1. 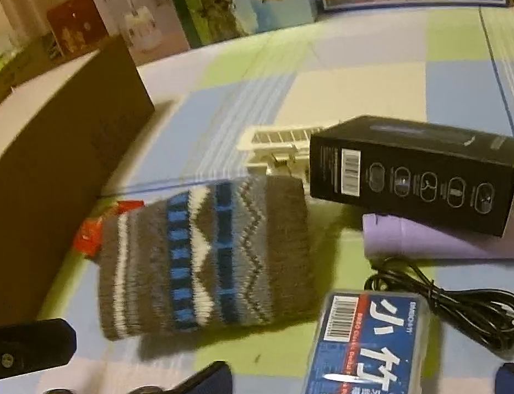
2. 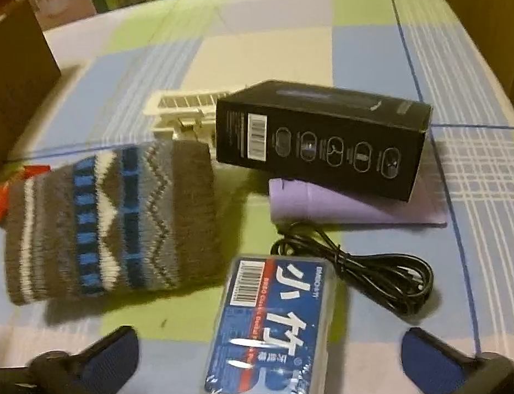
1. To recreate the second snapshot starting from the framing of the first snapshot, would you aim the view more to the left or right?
Right.
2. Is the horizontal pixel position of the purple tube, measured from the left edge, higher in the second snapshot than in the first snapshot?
No.
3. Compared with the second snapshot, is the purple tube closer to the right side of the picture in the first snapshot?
Yes.
